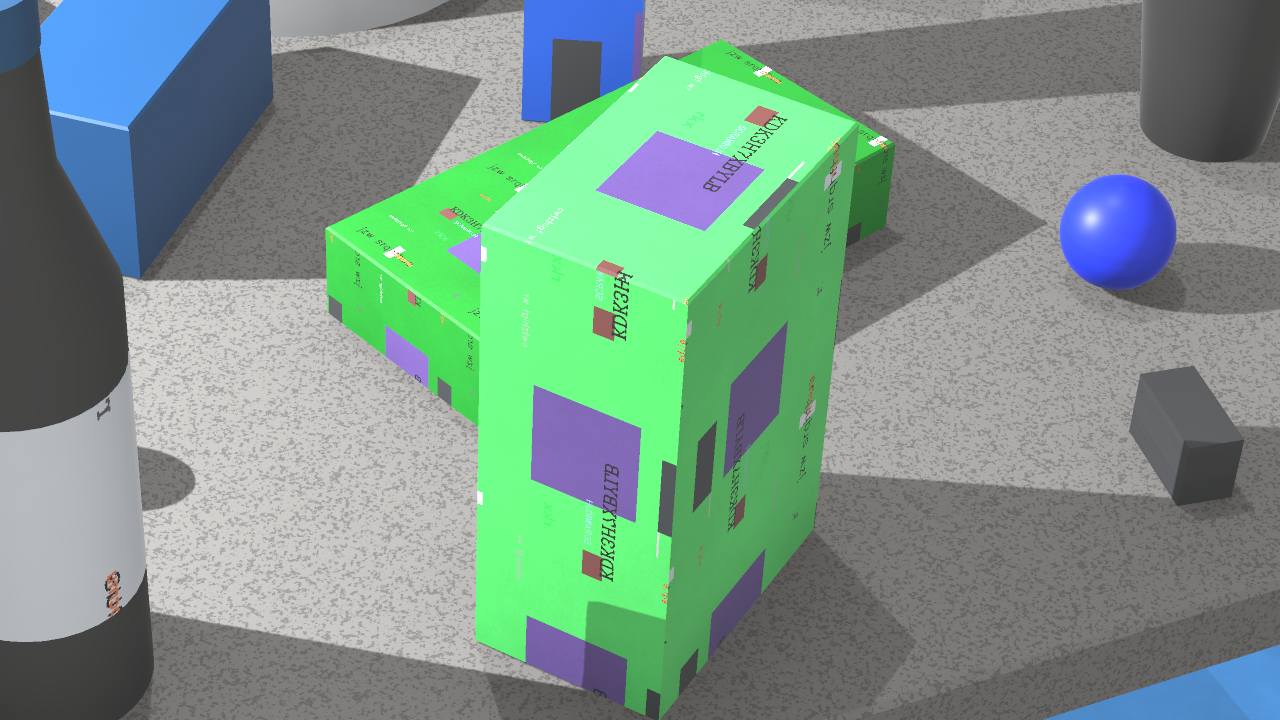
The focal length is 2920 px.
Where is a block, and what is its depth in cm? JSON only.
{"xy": [1186, 435], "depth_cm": 91.5}
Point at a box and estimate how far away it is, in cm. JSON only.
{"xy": [656, 379], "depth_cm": 76.6}
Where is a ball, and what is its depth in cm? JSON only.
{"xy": [1118, 232], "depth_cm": 98.6}
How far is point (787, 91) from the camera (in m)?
1.03
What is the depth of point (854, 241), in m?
1.03
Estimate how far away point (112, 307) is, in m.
0.76
